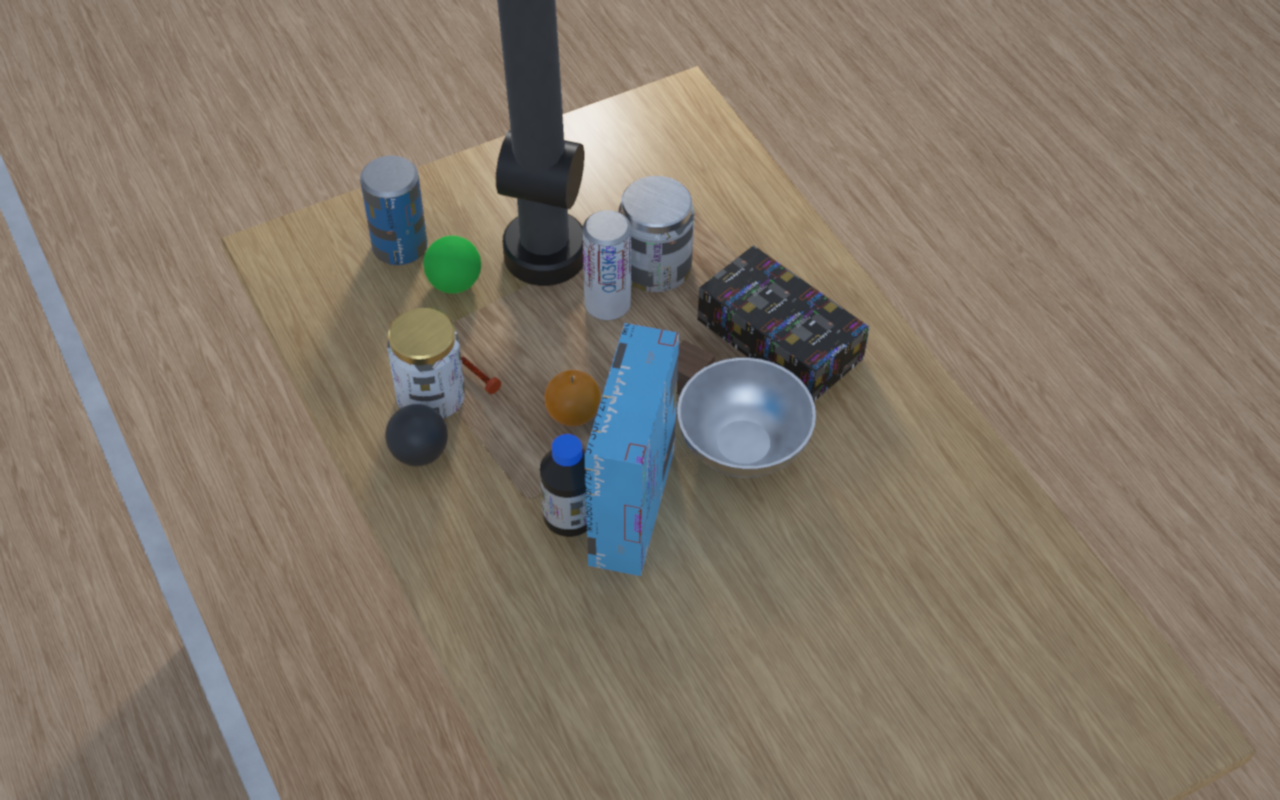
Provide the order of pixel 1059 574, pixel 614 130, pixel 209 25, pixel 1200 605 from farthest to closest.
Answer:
1. pixel 209 25
2. pixel 1200 605
3. pixel 614 130
4. pixel 1059 574

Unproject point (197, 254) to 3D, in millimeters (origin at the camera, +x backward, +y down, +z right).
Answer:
(-3111, -266, -810)

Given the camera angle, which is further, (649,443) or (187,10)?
(187,10)

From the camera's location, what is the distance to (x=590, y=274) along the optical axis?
1893 mm

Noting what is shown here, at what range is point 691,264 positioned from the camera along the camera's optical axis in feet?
6.496

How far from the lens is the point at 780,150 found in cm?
328.6

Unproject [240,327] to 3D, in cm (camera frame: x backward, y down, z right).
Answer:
(-300.8, -12.8, -70.7)

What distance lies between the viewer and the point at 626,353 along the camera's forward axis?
1.665 m

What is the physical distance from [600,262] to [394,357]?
25.2 cm

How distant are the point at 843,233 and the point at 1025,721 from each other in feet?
5.345

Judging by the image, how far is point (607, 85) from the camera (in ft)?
11.132

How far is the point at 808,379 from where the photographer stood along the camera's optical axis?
1.851m

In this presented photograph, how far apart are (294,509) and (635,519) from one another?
1249mm

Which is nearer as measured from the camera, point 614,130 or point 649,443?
point 649,443

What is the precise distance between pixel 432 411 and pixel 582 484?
199mm

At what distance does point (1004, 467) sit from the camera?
1.831 m

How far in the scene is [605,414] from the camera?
161.9 cm
